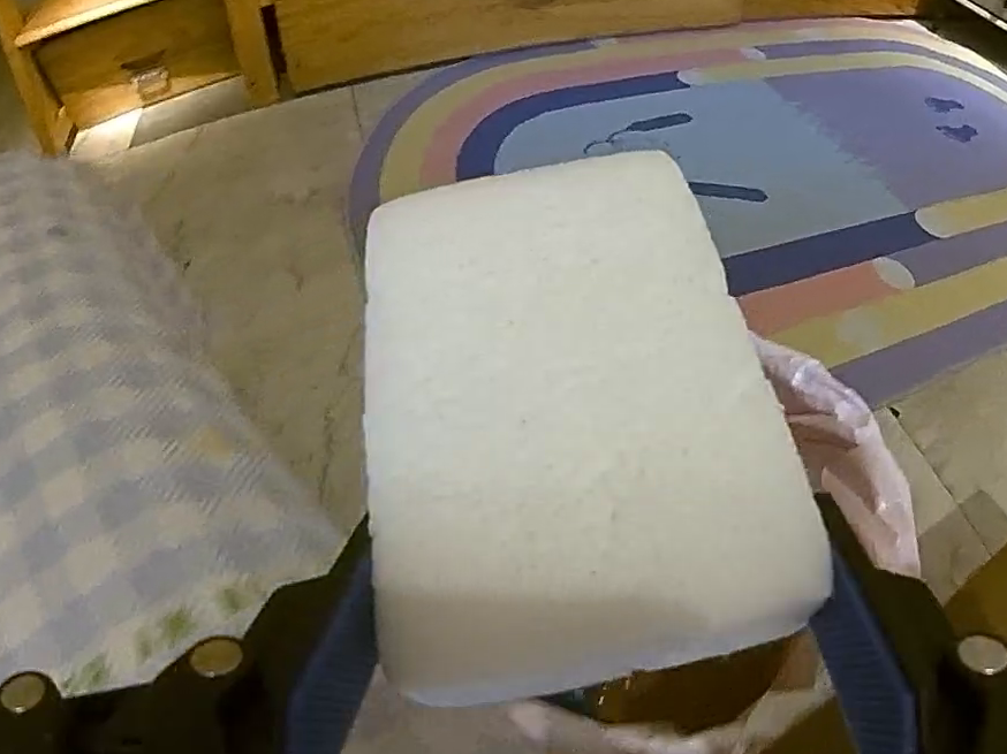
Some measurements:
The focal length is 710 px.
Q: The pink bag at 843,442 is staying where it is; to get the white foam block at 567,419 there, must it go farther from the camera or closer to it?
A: Farther
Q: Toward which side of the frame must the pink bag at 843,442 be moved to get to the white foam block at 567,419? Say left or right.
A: Left
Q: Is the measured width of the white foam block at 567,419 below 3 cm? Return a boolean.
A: False
